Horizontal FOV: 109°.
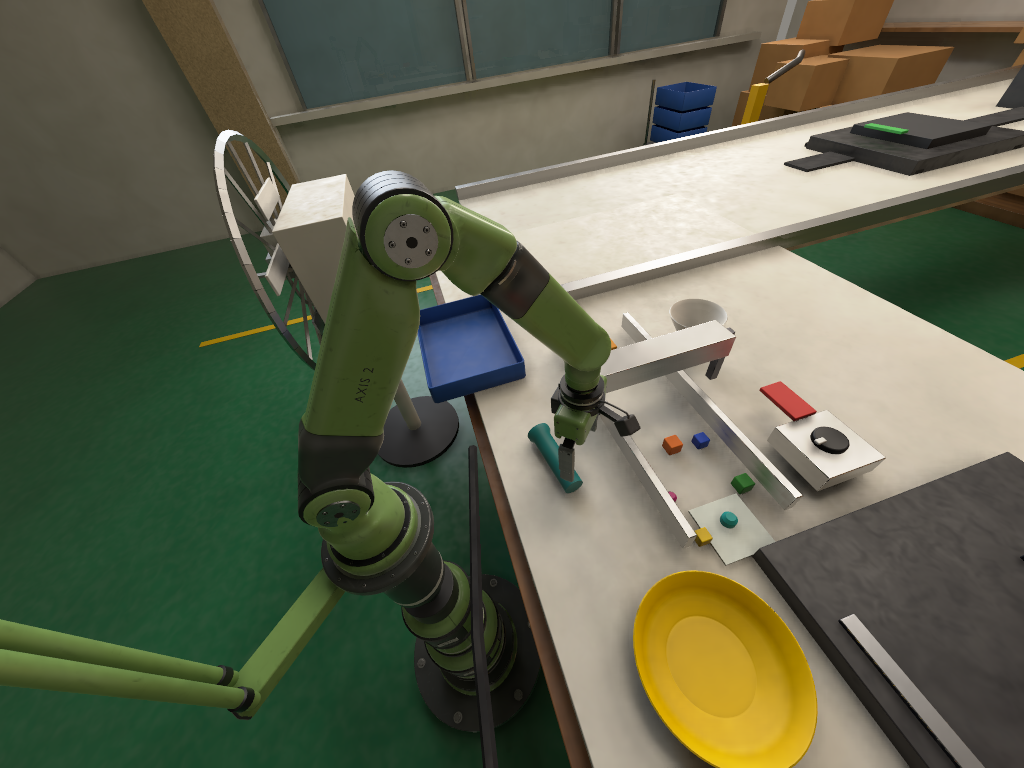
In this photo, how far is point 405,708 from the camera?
3.743 feet

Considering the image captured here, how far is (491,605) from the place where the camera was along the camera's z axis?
102.1 centimetres

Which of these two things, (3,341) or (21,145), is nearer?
(3,341)

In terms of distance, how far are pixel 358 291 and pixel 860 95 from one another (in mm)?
4854

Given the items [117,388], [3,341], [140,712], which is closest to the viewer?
[140,712]

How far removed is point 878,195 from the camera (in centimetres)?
152.9

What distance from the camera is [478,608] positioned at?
0.593 metres

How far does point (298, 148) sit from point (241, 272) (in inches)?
57.86

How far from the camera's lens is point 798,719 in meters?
0.457

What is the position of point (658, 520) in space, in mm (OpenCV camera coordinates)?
(270, 251, 678)

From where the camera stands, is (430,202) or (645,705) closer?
(430,202)

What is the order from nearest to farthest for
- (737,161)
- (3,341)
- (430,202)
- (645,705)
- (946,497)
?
(430,202)
(645,705)
(946,497)
(737,161)
(3,341)

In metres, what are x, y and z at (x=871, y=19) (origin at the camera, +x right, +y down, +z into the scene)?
(3.171, -3.215, 3.246)

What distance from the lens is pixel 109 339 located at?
2.885 m

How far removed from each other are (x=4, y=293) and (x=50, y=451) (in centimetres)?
302.6

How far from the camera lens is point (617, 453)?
78.5 centimetres

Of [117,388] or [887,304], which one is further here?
[117,388]

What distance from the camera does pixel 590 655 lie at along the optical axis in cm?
55.0

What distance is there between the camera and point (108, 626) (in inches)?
55.18

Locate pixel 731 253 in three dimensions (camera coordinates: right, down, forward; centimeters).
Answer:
(75.2, -44.7, 126.0)

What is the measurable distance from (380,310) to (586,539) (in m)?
0.553

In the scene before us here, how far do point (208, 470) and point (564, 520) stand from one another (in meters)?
2.032

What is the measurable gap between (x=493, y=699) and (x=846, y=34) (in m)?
5.499
